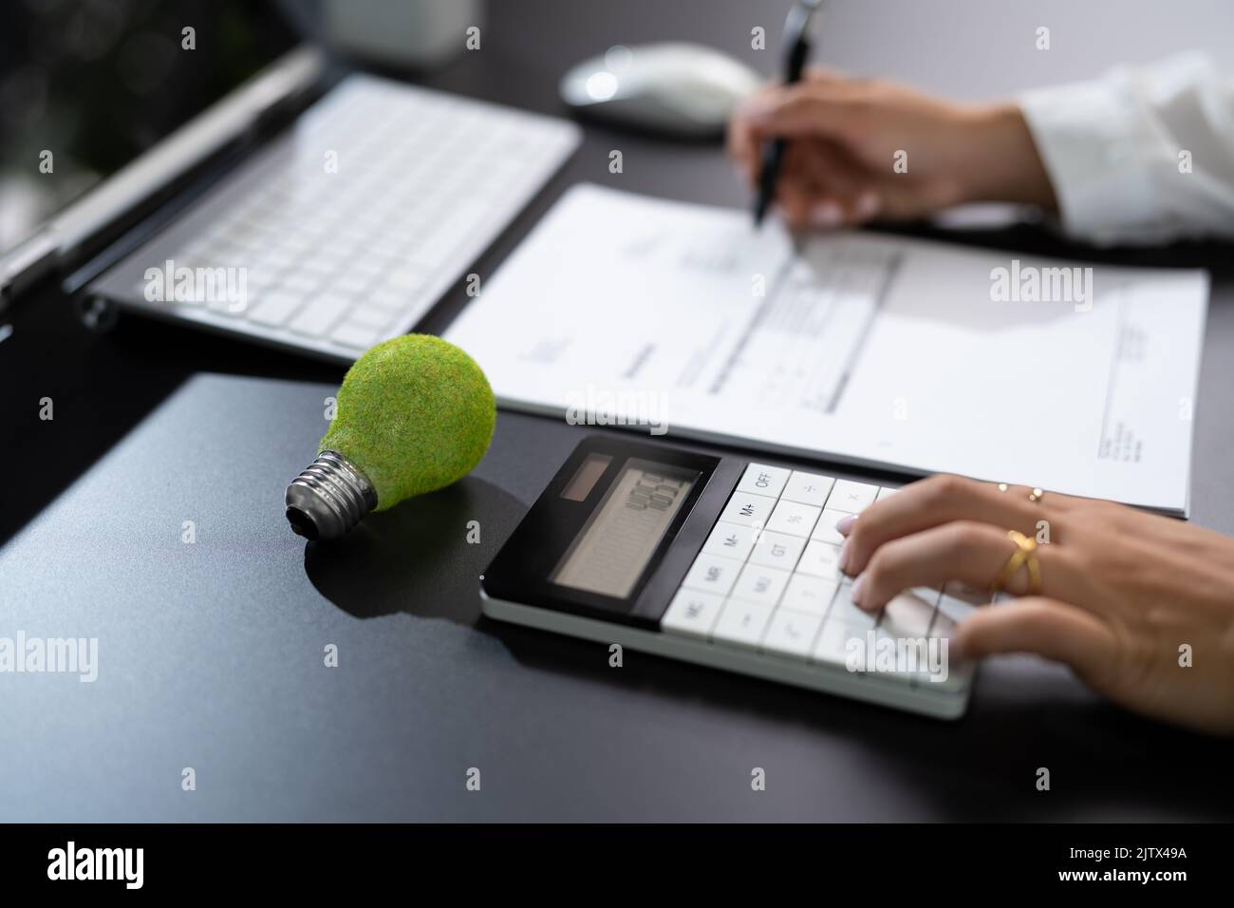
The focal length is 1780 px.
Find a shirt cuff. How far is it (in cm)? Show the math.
Position in the image: (1107, 151)
Edge pixels: (1107, 74), (1107, 242)
Size in the image = 242 - 74 = 168 px
Actual size ≈ 7.2 cm
Distance from the camera = focal length * actual size / size in the image = 1780 * 7.2 / 168 = 76.3 cm
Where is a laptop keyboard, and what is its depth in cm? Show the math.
Position in the image: (361, 213)
Edge pixels: (149, 305), (568, 123)
Size in the image = sqrt((568 - 149)^2 + (305 - 123)^2) = 457 px
Actual size ≈ 19.3 cm
Distance from the camera = focal length * actual size / size in the image = 1780 * 19.3 / 457 = 75.2 cm
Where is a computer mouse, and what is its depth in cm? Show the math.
Position in the image: (662, 86)
Edge pixels: (560, 86), (756, 86)
Size in the image = 756 - 560 = 196 px
Actual size ≈ 9.2 cm
Distance from the camera = focal length * actual size / size in the image = 1780 * 9.2 / 196 = 83.6 cm
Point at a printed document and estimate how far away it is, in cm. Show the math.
Position in the image: (847, 346)
Edge pixels: (482, 296), (1192, 395)
Size in the image = sqrt((1192 - 482)^2 + (395 - 296)^2) = 717 px
Actual size ≈ 27.6 cm
Distance from the camera = focal length * actual size / size in the image = 1780 * 27.6 / 717 = 68.5 cm
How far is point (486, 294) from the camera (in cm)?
71.5
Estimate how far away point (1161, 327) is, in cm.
69.6
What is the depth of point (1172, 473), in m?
0.620
